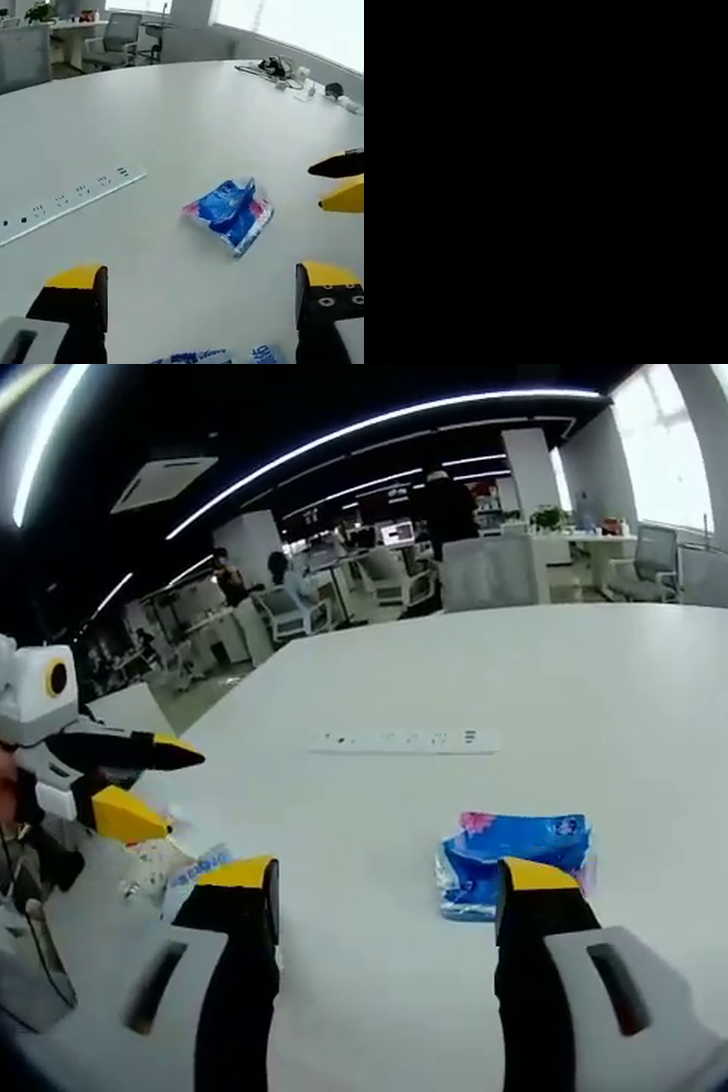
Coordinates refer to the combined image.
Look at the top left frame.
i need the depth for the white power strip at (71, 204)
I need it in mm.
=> 362 millimeters.
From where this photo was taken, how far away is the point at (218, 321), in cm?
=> 25.7 centimeters.
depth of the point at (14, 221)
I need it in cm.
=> 31.1 centimeters.
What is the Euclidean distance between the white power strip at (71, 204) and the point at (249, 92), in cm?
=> 83.9 centimeters.
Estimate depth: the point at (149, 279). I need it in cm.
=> 29.1 centimeters.
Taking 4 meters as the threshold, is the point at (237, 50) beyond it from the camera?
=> No.
